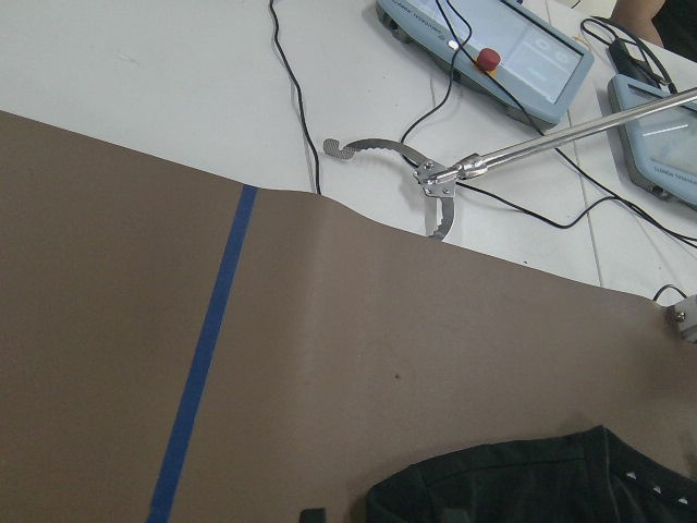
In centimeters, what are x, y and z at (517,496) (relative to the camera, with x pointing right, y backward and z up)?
(10.3, -30.9, -14.2)

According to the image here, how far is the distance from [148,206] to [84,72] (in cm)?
26.2

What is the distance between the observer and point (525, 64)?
2.316ft

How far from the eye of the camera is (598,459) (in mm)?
333

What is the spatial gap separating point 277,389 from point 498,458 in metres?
0.144

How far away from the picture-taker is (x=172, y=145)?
0.488 metres

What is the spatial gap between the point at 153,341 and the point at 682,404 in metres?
0.390

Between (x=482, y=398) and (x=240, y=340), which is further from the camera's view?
(x=482, y=398)

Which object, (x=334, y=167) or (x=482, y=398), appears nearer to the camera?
(x=482, y=398)

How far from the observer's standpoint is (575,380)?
370 millimetres

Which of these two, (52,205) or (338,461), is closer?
(338,461)

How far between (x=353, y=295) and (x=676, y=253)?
527mm

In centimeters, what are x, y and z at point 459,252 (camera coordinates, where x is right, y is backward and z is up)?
(8.5, -39.4, 0.9)

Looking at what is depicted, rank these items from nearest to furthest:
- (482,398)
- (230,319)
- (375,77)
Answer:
(230,319) < (482,398) < (375,77)

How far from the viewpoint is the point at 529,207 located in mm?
610

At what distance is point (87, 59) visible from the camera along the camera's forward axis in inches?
19.90

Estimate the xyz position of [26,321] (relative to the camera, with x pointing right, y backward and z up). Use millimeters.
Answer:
(-173, -271, -31)

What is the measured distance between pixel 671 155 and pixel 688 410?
0.469 m

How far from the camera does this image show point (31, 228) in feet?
0.975

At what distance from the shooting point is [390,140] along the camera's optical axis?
1.932 feet

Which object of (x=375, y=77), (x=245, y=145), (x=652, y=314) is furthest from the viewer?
(x=375, y=77)

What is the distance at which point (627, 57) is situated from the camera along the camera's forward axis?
0.846 meters
